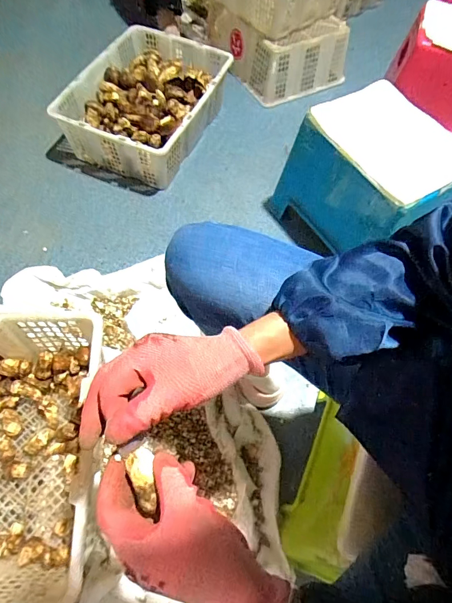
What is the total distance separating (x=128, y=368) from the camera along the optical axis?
0.978 feet

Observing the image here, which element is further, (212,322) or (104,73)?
(104,73)

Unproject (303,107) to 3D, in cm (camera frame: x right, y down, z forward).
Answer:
(25.4, -63.4, 121.9)

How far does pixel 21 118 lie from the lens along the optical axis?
1.125 meters

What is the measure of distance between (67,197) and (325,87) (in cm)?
95.1

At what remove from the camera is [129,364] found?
299 mm

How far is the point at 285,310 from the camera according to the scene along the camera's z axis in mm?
334

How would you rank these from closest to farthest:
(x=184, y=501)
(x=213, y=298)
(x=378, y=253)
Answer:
(x=184, y=501)
(x=378, y=253)
(x=213, y=298)

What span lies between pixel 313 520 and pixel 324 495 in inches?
1.72

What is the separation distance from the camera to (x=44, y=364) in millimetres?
599

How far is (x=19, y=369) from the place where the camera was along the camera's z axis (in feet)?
1.951

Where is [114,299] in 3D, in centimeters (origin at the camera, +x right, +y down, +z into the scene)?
(-26.0, -0.5, 87.4)

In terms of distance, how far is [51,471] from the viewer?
0.581m

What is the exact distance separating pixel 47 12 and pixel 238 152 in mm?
838

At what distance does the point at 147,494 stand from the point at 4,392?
430 millimetres

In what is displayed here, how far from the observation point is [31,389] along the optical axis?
24.03 inches

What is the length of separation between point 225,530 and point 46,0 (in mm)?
1623

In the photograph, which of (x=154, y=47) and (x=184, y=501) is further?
(x=154, y=47)

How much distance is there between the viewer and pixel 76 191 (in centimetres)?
102.1

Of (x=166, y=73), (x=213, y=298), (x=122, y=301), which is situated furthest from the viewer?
(x=166, y=73)

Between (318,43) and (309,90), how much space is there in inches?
5.69

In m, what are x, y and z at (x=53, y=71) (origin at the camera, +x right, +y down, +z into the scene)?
(-0.646, -0.865, 1.404)

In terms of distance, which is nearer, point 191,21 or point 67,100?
point 67,100
